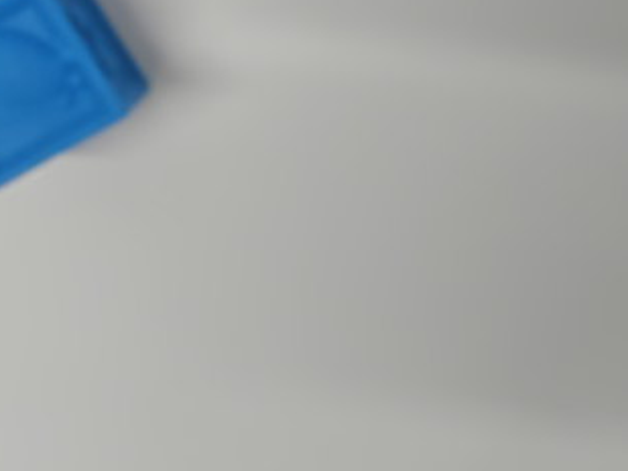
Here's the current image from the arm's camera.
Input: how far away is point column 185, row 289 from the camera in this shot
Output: 0.409m.
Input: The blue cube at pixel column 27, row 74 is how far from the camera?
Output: 0.337m.
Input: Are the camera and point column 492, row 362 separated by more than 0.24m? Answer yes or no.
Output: Yes.
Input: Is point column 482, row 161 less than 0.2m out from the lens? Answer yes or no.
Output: No.
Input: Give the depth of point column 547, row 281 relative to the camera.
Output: 0.407m.
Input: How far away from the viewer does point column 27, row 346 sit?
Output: 0.416m.
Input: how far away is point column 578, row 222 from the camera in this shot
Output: 0.400m.
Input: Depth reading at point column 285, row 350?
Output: 0.416m.
